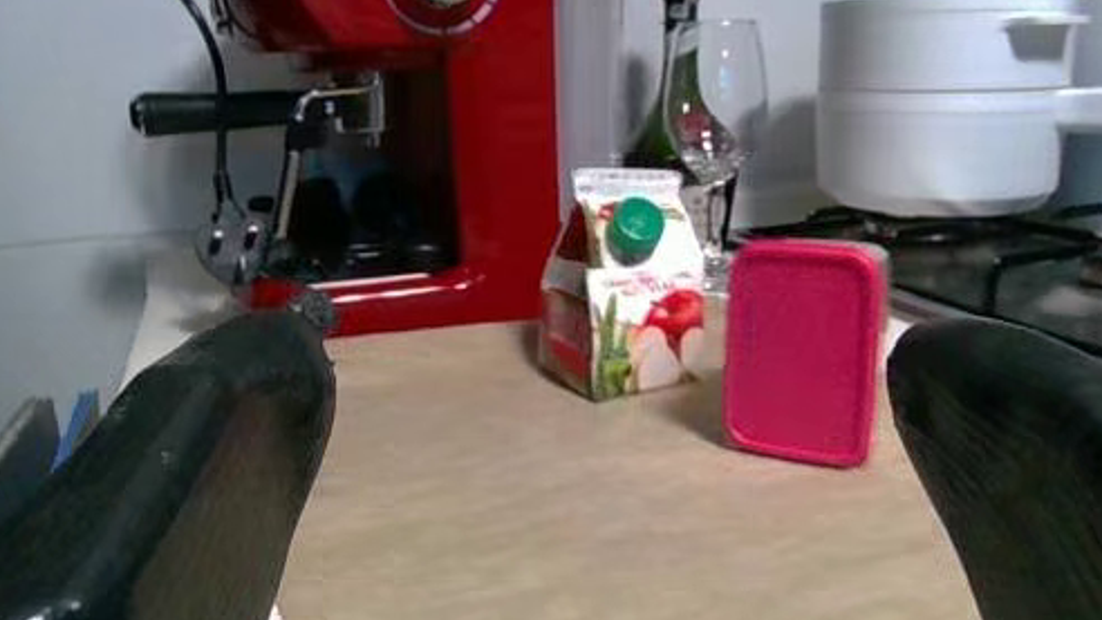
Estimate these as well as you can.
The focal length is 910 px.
width check, the small juice carton vs 7 inches: is it wider
(A) Yes
(B) No
Answer: (B)
Please compute the straight-line distance between the pink lidded box and the dark bottle.
(A) 23.9 inches
(B) 52.6 inches
(C) 16.1 inches
(D) 35.4 inches
Answer: (C)
Say the depth of the small juice carton.
(A) 5.9 inches
(B) 32.9 inches
(C) 18.6 inches
(D) 10.5 inches
Answer: (C)
Guess how far the beige cloth is from the lens.
(A) 12.9 inches
(B) 26.4 inches
Answer: (A)
